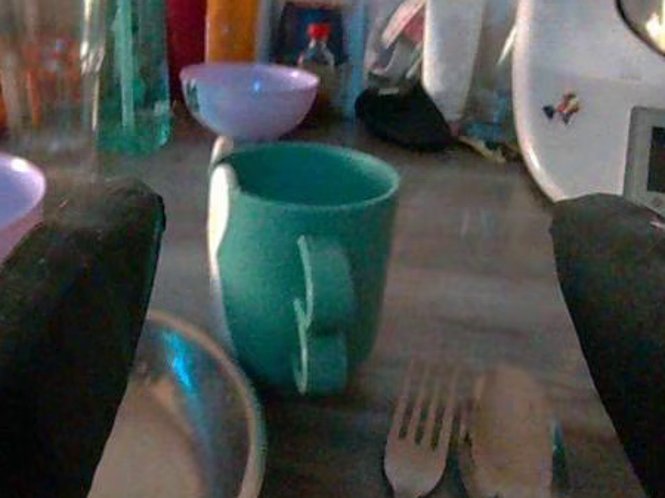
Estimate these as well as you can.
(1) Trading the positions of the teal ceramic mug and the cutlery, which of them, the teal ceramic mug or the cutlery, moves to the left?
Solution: the cutlery
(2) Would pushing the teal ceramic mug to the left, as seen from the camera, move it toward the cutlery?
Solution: no
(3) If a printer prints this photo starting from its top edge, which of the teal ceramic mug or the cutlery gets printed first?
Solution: the teal ceramic mug
